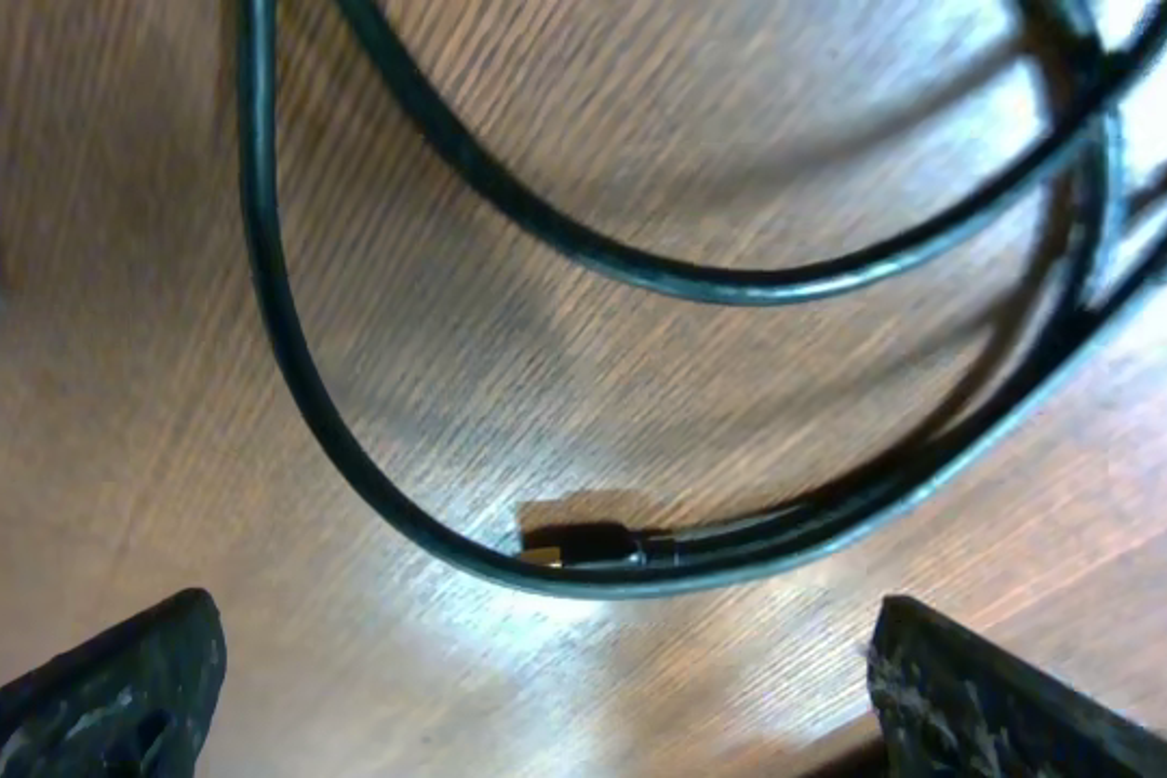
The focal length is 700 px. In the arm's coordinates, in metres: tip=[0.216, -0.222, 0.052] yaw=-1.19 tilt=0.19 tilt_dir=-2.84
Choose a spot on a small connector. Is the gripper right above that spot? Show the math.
Small connector: at (578, 547)
Going straight down, the gripper lands at: (555, 373)
Offset right in the picture ~ 0.006 m
Offset up in the picture ~ -0.053 m
Picture right, in the arm's axes = (cos(yaw), sin(yaw)) = (cos(-1.19), sin(-1.19)) = (0.372, -0.928)
Picture up, in the arm's axes = (-sin(yaw), cos(yaw)) = (0.928, 0.372)
Move = offset right * picture right + offset up * picture up = 0.006 * (0.372, -0.928) + (-0.053) * (0.928, 0.372) = (-0.047, -0.025) m
New position = tip + move = (0.216, -0.222) + (-0.047, -0.025) = (0.169, -0.247) m
Distance to move = sqrt((-0.047)**2 + (-0.025)**2) = 0.053 m
Lined up (within 0.02 m)? 0.053 >= 0.02, so no
